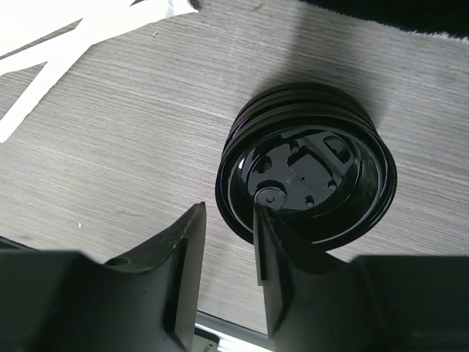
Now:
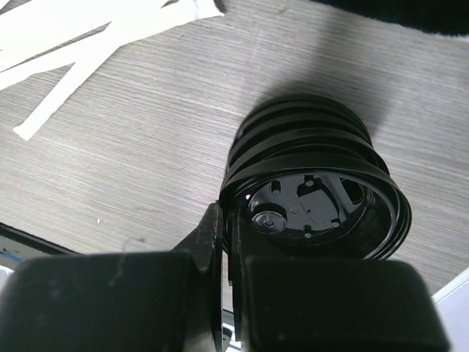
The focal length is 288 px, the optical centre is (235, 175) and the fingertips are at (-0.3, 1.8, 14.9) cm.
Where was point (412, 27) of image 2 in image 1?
[390, 25]
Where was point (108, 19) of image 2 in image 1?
[78, 16]
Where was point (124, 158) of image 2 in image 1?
[103, 160]
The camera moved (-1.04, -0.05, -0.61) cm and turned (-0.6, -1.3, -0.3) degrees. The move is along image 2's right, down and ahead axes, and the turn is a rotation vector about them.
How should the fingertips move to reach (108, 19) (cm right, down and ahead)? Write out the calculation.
Match in image 1: (78, 16)
Lens distortion: small
With the camera's turn undone = (78, 16) rotated by (0.6, 1.3, 0.3) degrees = (86, 13)
Disparity in x = 86 - 108 = -22 px
Pixels from centre = 86 - 235 = -149 px
Depth = (focal length × move right - pixels from centre × move ahead) / disparity = (288 × (-1.04) - (-149) × (-0.61)) / (-22) = (-299.52 - 90.89) / (-22) = -390.41 / (-22) = 17.7 cm
Right of the camera ≈ -8.0 cm
Down from the camera ≈ -9.7 cm
From the fingertips = (right, down, depth) - fingertips = (-8.0, -9.7, 17.7) - (-0.3, 1.8, 14.9) = (-7.7, -11.5, 2.8) cm
If I closed now, would that point be between the fingertips? no
